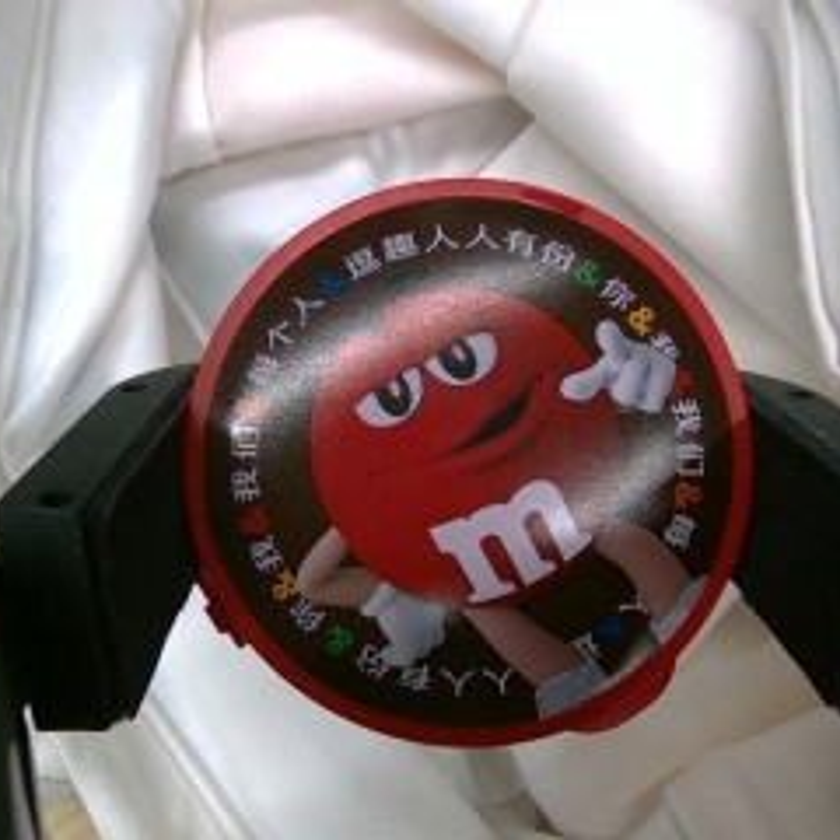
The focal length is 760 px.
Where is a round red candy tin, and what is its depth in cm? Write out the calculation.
Location: (467, 428)
Opposite edges: (469, 180), (469, 743)
Span in the image = 743 - 180 = 563 px
Physical span ≈ 6.5 cm
Depth = focal length * physical span / span in the image = 760 * 6.5 / 563 = 8.8 cm
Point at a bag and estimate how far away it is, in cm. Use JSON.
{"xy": [789, 131], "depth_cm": 17.2}
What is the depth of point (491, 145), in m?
0.233
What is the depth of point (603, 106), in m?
0.193
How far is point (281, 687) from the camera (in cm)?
17.9
